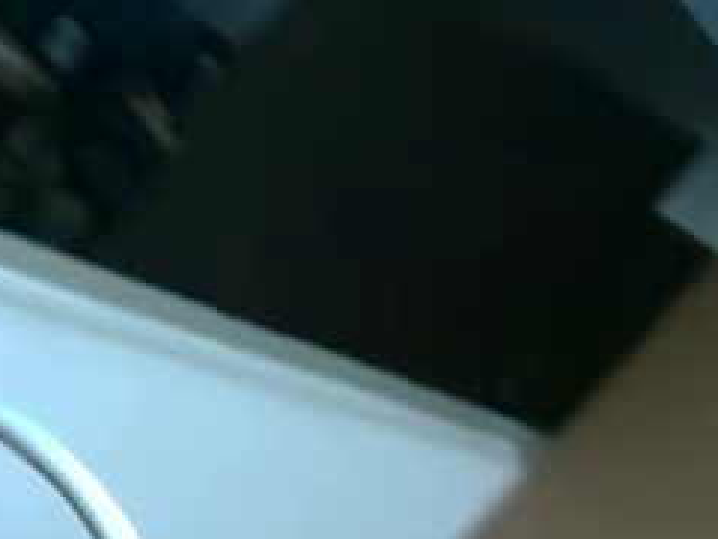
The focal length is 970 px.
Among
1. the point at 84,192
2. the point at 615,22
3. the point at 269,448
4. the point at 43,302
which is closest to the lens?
the point at 43,302

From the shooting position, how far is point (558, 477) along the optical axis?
1.118m

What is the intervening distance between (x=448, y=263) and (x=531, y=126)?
0.496 feet

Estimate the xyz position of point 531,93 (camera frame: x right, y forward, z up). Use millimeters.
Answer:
(155, 926, 161)

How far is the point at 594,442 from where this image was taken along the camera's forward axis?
1.105m

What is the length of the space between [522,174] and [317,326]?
0.822 feet

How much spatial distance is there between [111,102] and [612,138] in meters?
0.535

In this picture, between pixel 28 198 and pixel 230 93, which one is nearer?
pixel 28 198

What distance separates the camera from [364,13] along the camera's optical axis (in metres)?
0.787

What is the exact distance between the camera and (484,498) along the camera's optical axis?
114.7 centimetres

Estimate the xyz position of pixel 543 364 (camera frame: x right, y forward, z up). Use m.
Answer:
(0.207, 1.149, -0.110)

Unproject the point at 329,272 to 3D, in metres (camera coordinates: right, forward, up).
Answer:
(-0.030, 0.893, -0.003)

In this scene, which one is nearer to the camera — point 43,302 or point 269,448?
point 43,302

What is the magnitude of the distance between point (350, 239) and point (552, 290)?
0.300m

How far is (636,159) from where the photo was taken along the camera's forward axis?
1060 millimetres

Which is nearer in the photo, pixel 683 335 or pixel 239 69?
pixel 239 69

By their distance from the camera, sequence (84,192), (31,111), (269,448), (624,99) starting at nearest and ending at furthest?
(31,111)
(84,192)
(269,448)
(624,99)

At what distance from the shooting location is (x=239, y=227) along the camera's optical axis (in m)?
0.816

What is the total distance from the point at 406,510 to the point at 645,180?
1.434 feet

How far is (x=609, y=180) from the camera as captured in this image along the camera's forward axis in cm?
105.1

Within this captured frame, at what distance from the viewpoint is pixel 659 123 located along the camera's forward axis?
1047 millimetres

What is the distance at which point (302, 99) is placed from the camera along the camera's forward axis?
795mm

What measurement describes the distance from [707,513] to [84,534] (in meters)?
0.618
